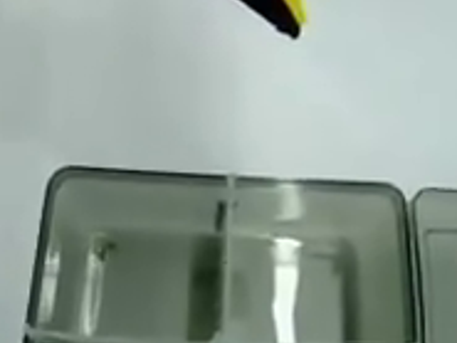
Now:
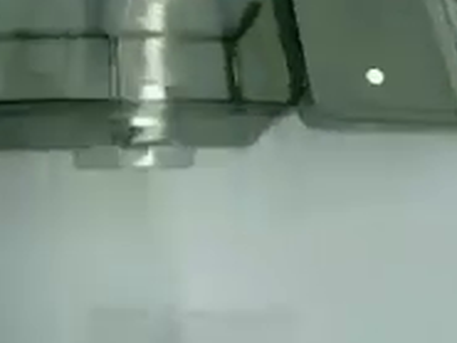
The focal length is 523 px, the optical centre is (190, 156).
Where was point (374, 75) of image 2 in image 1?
out of view
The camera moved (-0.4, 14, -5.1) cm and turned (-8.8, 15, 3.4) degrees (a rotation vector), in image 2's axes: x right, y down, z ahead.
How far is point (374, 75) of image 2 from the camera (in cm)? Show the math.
In image 1: out of view, so can't triangulate
Estimated depth: about 21.5 cm
